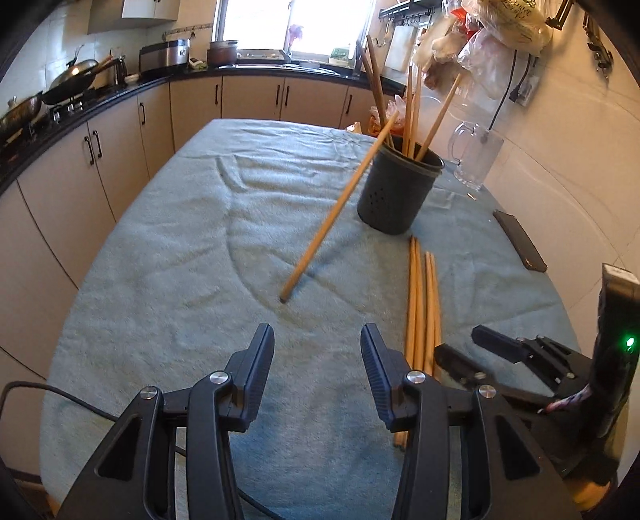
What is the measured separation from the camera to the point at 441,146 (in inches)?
33.94

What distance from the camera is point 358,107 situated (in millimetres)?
1228

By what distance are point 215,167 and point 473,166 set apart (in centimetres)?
54.1

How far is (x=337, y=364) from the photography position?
0.172m

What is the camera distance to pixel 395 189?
243 millimetres

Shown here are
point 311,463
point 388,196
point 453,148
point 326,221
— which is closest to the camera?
point 311,463

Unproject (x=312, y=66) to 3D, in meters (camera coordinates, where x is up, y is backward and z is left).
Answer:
(1.257, -1.170, 0.035)

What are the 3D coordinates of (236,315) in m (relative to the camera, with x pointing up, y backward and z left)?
(-0.038, -0.182, 0.064)

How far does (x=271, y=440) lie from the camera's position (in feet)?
0.415

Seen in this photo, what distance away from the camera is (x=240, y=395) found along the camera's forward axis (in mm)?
72

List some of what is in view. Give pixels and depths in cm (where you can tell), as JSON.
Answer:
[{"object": "dark perforated holder", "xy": [398, 192], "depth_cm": 24.4}, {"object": "dark phone", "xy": [519, 240], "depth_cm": 36.0}, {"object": "glass mug", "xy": [474, 158]}]

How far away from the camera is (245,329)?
0.579ft

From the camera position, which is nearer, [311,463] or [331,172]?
[311,463]

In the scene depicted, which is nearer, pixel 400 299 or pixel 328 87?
pixel 400 299

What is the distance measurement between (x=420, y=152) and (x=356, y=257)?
15.4 cm

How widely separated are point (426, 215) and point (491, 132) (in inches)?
12.89

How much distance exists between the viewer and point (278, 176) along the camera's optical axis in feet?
1.072

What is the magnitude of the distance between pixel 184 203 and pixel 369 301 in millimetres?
236
